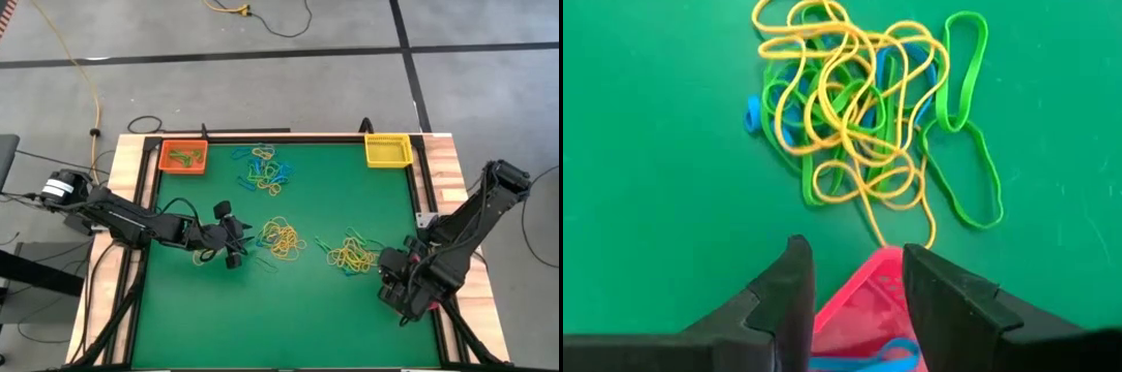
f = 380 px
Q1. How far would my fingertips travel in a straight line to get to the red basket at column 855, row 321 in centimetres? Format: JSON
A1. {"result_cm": 10.9}

